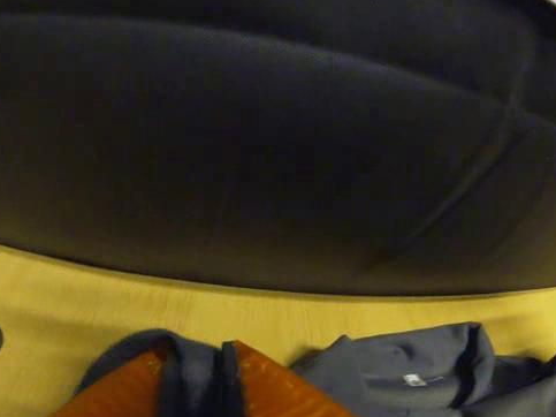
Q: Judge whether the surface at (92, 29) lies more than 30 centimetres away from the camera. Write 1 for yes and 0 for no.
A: 0
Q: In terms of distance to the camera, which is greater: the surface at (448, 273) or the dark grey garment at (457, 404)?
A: Looks like the surface at (448, 273).
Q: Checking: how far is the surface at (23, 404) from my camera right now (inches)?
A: Approximately 7.1 inches.
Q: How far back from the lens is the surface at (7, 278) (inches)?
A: I'd say 10.9 inches.
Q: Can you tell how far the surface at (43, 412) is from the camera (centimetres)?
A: 18.1 centimetres.
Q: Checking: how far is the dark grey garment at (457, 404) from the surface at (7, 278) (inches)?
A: Best guess: 17.1 inches.
